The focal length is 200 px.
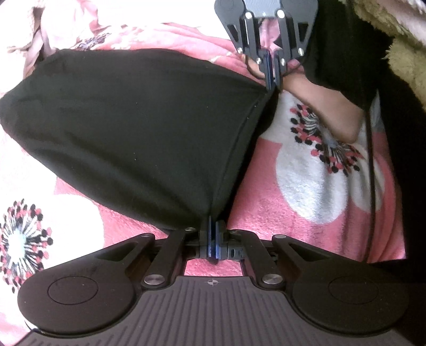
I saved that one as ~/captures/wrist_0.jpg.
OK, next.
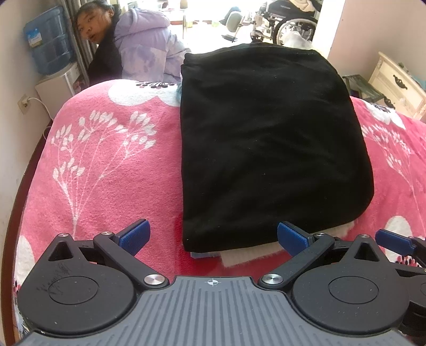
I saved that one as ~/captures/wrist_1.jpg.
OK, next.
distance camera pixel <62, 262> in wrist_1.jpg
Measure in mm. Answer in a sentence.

Its depth is about 56 mm.

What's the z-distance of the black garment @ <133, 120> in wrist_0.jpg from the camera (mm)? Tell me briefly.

Maybe 207 mm.

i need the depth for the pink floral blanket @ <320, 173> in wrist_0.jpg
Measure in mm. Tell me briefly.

About 207 mm.

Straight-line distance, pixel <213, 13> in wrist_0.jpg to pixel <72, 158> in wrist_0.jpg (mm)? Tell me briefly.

Just about 322 mm.

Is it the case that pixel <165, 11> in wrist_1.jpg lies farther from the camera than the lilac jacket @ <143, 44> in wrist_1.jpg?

yep

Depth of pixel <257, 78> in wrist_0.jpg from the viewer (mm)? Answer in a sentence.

I'd estimate 276 mm.

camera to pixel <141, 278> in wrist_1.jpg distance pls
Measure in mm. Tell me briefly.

About 61 mm from the camera.

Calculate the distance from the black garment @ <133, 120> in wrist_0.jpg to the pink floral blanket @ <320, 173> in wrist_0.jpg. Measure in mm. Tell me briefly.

Best guess: 222 mm.

